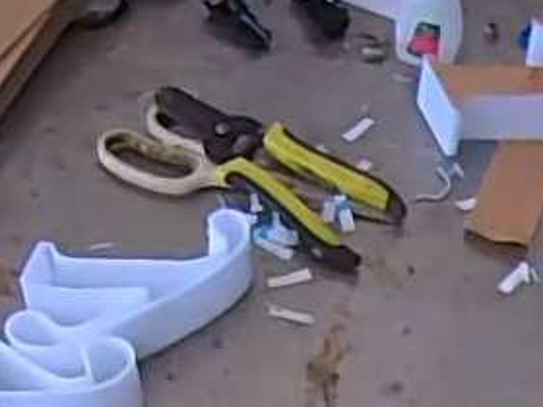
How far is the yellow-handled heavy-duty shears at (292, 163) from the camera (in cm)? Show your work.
Edges: (156, 90), (398, 225)
True size across the view ≈ 17.2 cm
Size in pixels = √((398 - 156)² + (225 - 90)²) = 277 px
Focal length ≈ 1110 px
Distance = focal length · true size / size in pixels = 1110 · 17.2 / 277 = 68.9 cm
